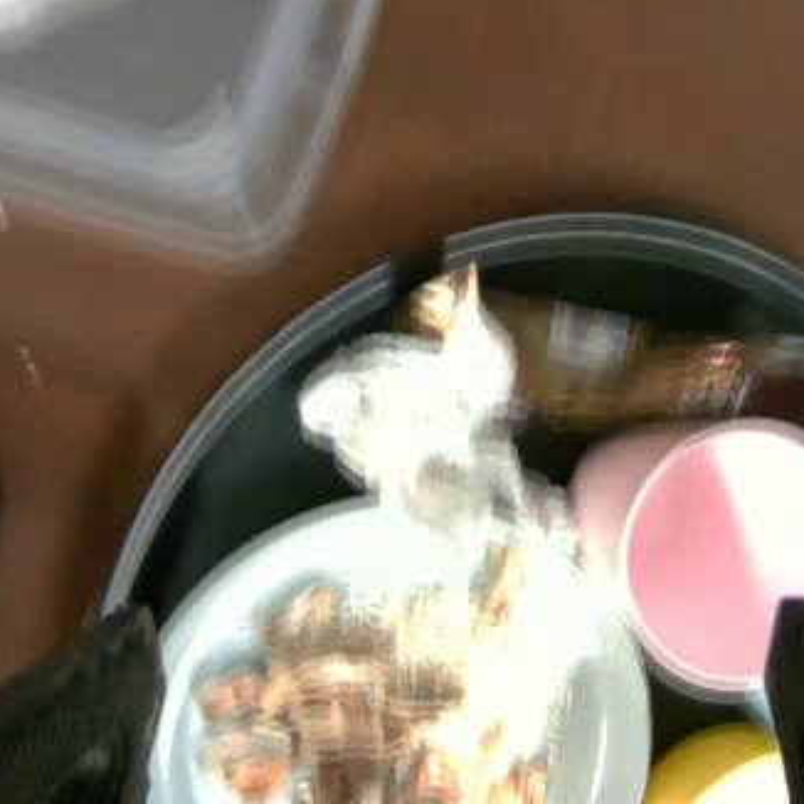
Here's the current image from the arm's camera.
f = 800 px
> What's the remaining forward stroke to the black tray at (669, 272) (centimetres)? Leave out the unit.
22.3
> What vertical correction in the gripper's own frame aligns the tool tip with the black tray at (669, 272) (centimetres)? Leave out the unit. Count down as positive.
3.3
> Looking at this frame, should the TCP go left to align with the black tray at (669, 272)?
no
